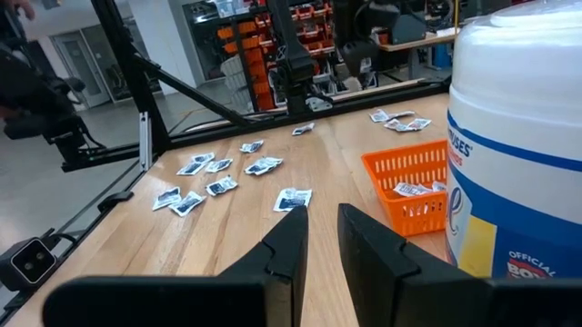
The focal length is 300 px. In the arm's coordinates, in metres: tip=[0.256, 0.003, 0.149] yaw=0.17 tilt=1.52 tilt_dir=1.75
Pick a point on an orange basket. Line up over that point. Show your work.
Orange basket: at (413, 163)
Spot straight below the gripper: below the picture
Error right in the picture ≈ 0.122 m
Error up in the picture ≈ 0.251 m
Picture right, in the arm's axes = (cos(yaw), sin(yaw)) = (cos(0.17), sin(0.17)) = (0.986, 0.169)
Picture up, in the arm's axes = (-sin(yaw), cos(yaw)) = (-0.169, 0.986)
Move = error right · picture right + error up · picture up = 0.122 · (0.986, 0.169) + 0.251 · (-0.169, 0.986) = (0.078, 0.268) m
Target = tip + move = (0.256, 0.003) + (0.078, 0.268) = (0.334, 0.271) m
Distance to move = √(0.078² + 0.268²) = 0.279 m
Lined up before the move (within 0.02 m)? 0.279 ≥ 0.02, so no
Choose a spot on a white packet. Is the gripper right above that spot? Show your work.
White packet: at (294, 198)
Spot straight below the gripper: below the picture
Error right in the picture ≈ -0.039 m
Error up in the picture ≈ 0.275 m
Picture right, in the arm's axes = (cos(yaw), sin(yaw)) = (cos(0.17), sin(0.17)) = (0.986, 0.169)
Picture up, in the arm's axes = (-sin(yaw), cos(yaw)) = (-0.169, 0.986)
Move = error right · picture right + error up · picture up = -0.039 · (0.986, 0.169) + 0.275 · (-0.169, 0.986) = (-0.085, 0.265) m
Target = tip + move = (0.256, 0.003) + (-0.085, 0.265) = (0.171, 0.268) m
Distance to move = √((-0.085)² + 0.265²) = 0.278 m
Lined up (within 0.02 m)? 0.278 ≥ 0.02, so no
